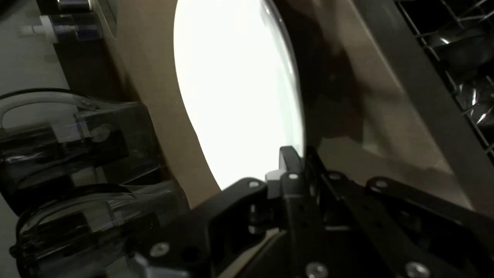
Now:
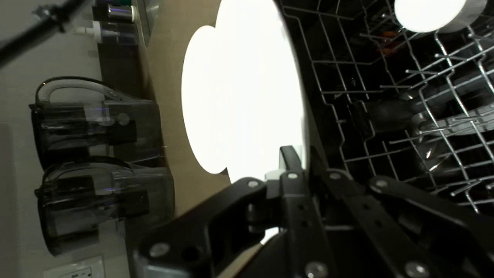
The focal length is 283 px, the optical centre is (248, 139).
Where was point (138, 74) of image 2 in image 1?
[111, 73]
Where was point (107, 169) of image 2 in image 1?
[100, 199]
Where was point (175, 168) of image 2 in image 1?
[185, 180]
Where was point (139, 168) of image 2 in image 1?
[139, 189]
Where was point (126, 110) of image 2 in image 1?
[108, 120]
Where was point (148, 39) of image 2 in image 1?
[114, 27]
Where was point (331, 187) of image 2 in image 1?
on the gripper
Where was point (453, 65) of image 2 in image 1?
out of view
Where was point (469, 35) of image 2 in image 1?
out of view
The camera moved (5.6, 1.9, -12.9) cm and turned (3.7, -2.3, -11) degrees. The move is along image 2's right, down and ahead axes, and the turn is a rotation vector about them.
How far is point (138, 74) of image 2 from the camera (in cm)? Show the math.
Same point in image 1: (111, 73)
Lens distortion: small
Corrected for the turn = (111, 73) rotated by (-3.7, 2.3, 11) degrees = (139, 70)
Parallax in y = 70 - 74 = -4 px, too small to triangulate
Estimated depth: about 88.5 cm
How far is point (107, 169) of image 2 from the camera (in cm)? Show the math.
Same point in image 1: (100, 199)
Lens distortion: small
Corrected for the turn = (100, 199) rotated by (-3.7, 2.3, 11) degrees = (102, 189)
Parallax in y = 189 - 169 = 20 px
Pixels from centre = 189 - 139 = 50 px
Depth = (focal length * move down - pixels from centre * move ahead) / parallax = (283 * 1.9 - 50 * (-12.9)) / 20 = (537.7 - (-645)) / 20 = 1182.7 / 20 = 59.1 cm
